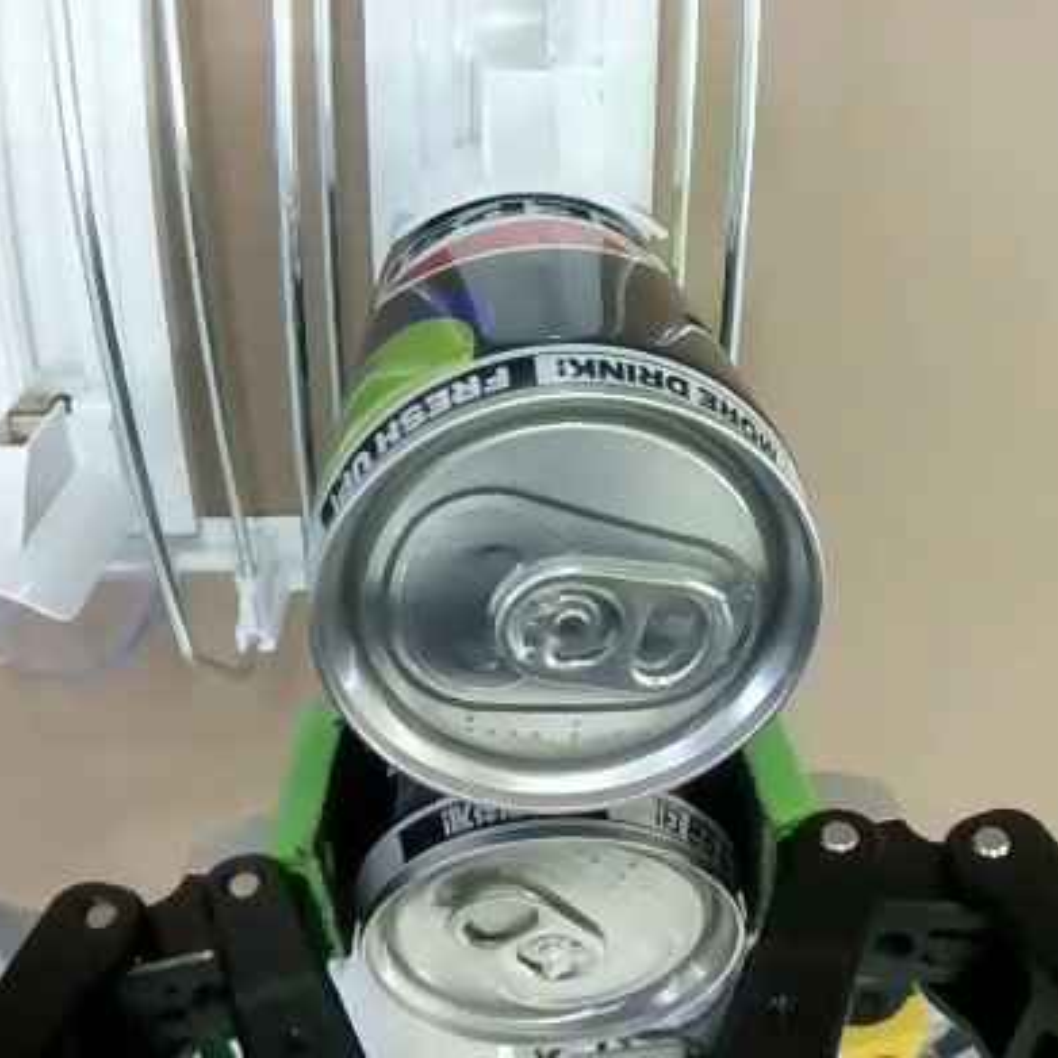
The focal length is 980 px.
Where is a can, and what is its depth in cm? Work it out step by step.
Pixel: (564, 599)
Edges: (317, 503), (805, 503)
Apparent span = 805 - 317 = 488 px
True span: about 5.0 cm
Depth = focal length * true span / apparent span = 980 * 5.0 / 488 = 10.0 cm
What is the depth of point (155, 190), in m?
0.219
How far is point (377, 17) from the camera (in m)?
0.205
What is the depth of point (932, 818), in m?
0.325
